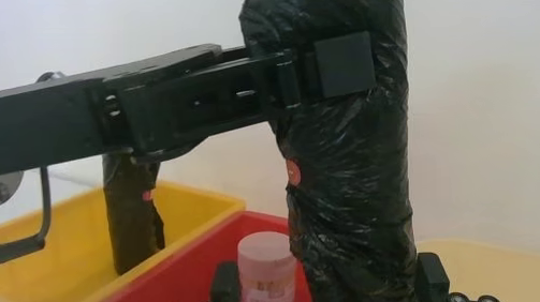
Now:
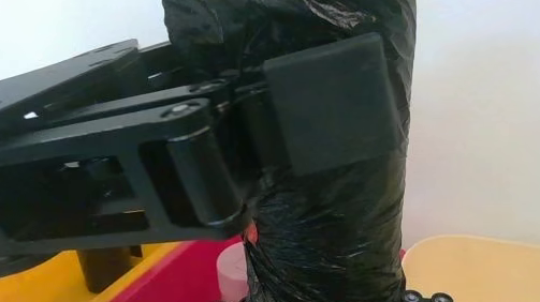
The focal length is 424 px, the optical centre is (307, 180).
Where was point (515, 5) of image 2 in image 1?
[505, 44]
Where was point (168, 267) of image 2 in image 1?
[193, 250]
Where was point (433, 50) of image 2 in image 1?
[433, 79]
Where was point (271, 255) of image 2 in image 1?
[304, 184]
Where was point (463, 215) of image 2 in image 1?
[456, 227]
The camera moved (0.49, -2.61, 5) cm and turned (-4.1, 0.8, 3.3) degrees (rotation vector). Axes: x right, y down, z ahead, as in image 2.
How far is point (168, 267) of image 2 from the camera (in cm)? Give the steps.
In image 1: (193, 250)
Lens distortion: small
With the camera's turn undone = (193, 250) rotated by (4.1, -0.8, -3.3) degrees = (191, 226)
Disparity in y = 226 - 267 = -41 px
Pixels from centre = 226 - 180 = 46 px
Depth = (focal length * move down - pixels from centre * move ahead) / disparity = (424 * (-2.61) - 46 * 5) / (-41) = (-1106.64 - 230) / (-41) = -1336.64 / (-41) = 32.6 cm
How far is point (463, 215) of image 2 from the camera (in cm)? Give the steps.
In image 1: (456, 227)
Lens distortion: small
With the camera's turn undone = (456, 227) rotated by (4.1, -0.8, -3.3) degrees = (450, 188)
Disparity in y = 188 - 215 = -27 px
Pixels from centre = 188 - 180 = 8 px
Depth = (focal length * move down - pixels from centre * move ahead) / disparity = (424 * (-2.61) - 8 * 5) / (-27) = (-1106.64 - 40) / (-27) = -1146.64 / (-27) = 42.5 cm
